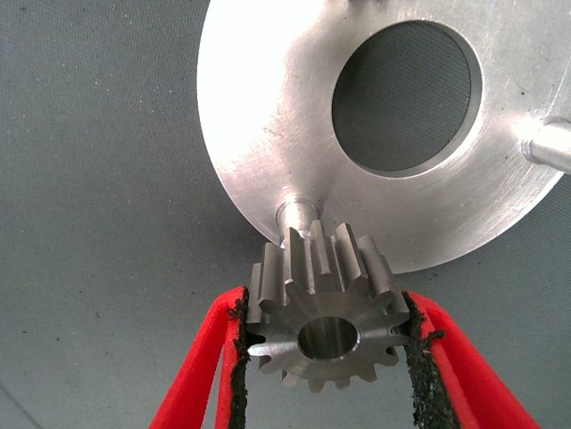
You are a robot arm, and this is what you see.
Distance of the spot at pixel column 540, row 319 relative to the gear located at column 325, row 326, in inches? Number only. 5.7
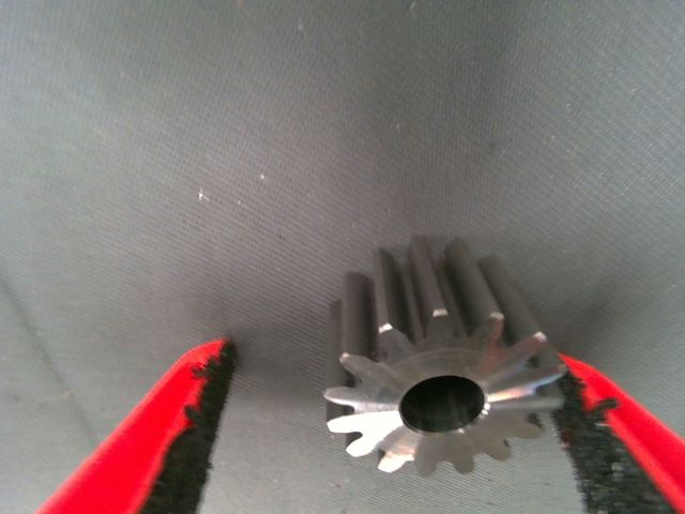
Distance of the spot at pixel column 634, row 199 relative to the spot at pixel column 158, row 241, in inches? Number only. 3.6
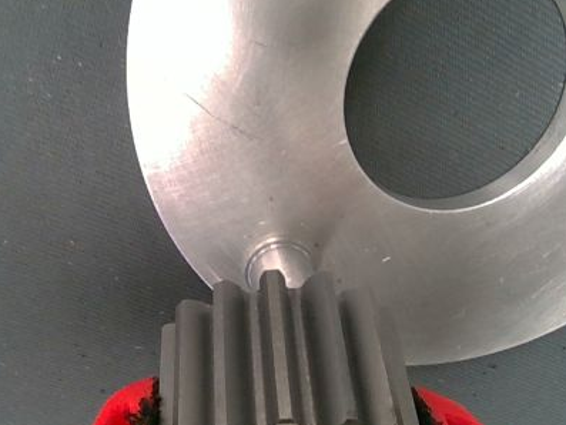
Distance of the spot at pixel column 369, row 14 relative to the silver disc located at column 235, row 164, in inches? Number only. 1.5
